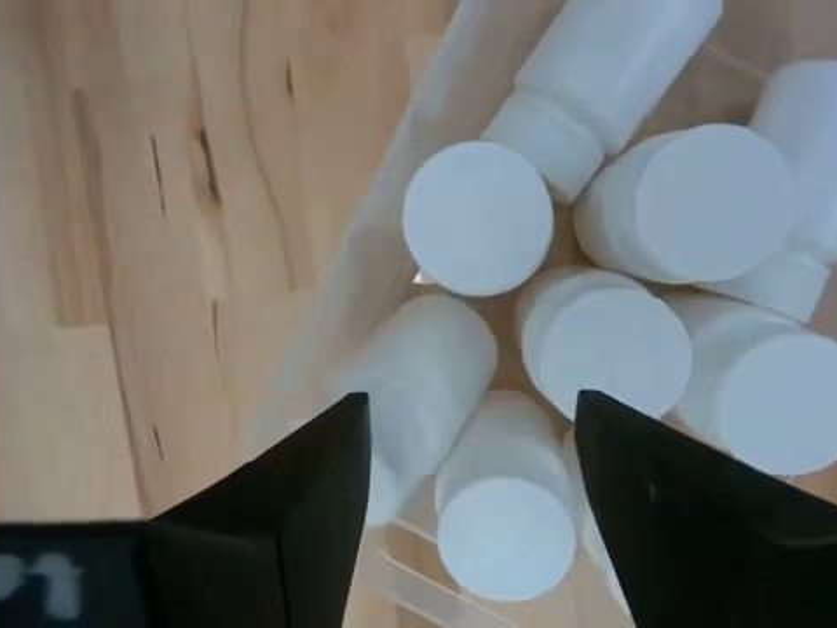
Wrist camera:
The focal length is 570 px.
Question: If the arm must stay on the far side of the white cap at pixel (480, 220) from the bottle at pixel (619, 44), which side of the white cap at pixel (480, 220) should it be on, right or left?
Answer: left

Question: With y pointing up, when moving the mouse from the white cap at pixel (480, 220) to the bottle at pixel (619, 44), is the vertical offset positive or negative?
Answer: positive

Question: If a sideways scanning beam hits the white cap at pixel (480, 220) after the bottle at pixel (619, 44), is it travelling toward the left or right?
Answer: left

